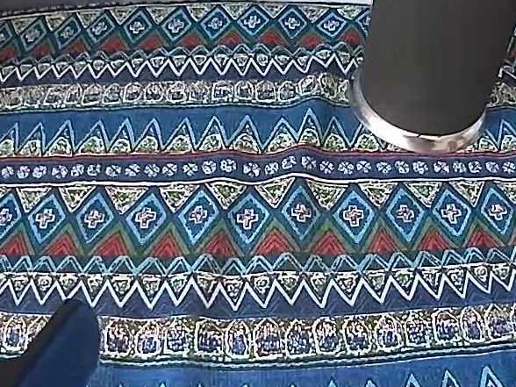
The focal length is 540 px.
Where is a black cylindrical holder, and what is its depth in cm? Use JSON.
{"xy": [445, 18], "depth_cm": 33.3}
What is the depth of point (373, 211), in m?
0.379
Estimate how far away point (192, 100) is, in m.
0.435
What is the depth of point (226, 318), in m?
0.320
